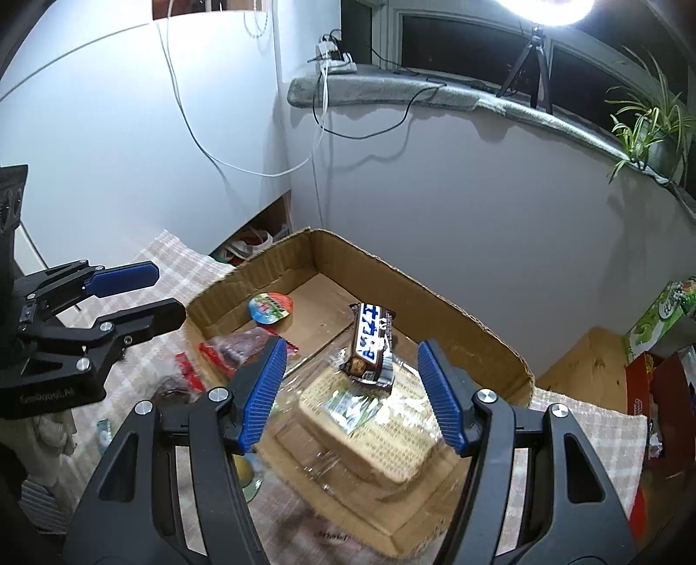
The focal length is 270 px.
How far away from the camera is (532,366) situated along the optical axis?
0.72 metres

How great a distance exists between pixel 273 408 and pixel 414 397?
114 mm

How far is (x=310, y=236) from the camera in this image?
28.1 centimetres

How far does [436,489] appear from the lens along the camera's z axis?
0.496 feet

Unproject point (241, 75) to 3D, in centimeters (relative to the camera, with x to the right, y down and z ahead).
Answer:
(-23.3, -42.8, 42.3)

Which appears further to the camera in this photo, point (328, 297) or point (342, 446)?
point (328, 297)

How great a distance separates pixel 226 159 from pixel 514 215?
0.63 meters

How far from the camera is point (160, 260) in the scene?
345 millimetres

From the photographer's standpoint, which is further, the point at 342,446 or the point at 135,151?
the point at 135,151

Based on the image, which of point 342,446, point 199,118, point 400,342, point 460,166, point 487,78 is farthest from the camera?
point 487,78

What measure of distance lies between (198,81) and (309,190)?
0.43 metres

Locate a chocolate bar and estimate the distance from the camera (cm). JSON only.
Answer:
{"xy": [370, 339], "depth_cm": 19.3}

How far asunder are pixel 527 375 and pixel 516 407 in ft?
0.41

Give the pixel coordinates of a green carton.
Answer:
(657, 317)

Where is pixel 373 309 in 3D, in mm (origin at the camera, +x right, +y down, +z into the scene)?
(19, 28, 215)

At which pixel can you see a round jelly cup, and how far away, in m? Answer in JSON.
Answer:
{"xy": [270, 307], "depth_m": 0.254}

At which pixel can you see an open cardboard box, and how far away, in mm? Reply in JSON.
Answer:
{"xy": [433, 299], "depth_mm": 217}

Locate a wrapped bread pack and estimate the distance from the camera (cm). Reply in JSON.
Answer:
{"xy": [370, 430], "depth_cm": 16.1}

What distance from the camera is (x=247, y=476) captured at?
15.5cm

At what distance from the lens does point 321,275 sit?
0.31 metres

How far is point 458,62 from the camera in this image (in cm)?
84.5

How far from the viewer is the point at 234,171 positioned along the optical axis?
53.7cm
